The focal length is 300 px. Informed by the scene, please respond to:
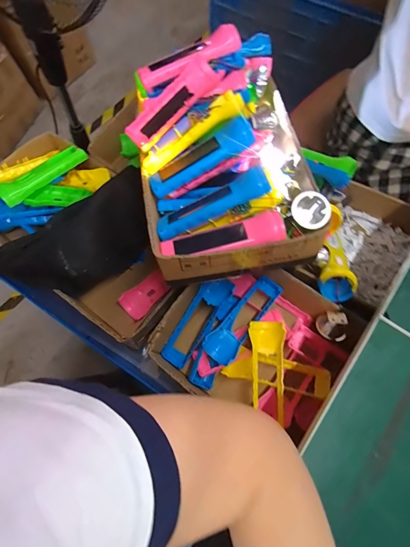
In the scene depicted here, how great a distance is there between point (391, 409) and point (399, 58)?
0.491 metres

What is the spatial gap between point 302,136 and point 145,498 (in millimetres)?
770

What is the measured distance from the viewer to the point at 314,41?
934 mm

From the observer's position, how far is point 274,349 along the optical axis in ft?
1.474

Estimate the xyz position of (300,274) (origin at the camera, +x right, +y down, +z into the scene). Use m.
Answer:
(0.155, 0.001, 0.494)

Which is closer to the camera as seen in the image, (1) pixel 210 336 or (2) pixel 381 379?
(2) pixel 381 379

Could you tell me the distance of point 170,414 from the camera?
196mm

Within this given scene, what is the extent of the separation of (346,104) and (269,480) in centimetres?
61.5

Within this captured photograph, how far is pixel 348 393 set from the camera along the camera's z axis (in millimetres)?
307

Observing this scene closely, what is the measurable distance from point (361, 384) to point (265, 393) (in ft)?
0.571

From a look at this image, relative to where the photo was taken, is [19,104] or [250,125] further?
[19,104]

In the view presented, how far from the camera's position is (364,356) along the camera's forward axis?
0.319 m

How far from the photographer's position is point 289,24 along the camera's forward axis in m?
0.917

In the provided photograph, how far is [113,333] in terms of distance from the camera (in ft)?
1.424

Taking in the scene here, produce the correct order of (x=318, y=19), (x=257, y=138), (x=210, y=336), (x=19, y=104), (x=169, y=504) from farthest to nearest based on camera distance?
1. (x=19, y=104)
2. (x=318, y=19)
3. (x=210, y=336)
4. (x=257, y=138)
5. (x=169, y=504)

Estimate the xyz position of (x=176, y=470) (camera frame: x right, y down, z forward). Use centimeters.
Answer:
(-1.5, 10.5, 16.2)

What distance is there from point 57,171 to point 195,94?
26.3cm

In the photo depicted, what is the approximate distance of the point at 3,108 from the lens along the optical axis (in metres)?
1.264

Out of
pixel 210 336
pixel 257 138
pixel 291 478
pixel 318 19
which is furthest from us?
pixel 318 19

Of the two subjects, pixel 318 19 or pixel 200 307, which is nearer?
pixel 200 307

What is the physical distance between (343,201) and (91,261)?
0.439 meters

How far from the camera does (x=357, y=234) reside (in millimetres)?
575

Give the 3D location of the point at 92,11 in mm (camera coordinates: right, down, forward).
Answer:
(-215, -497, 578)
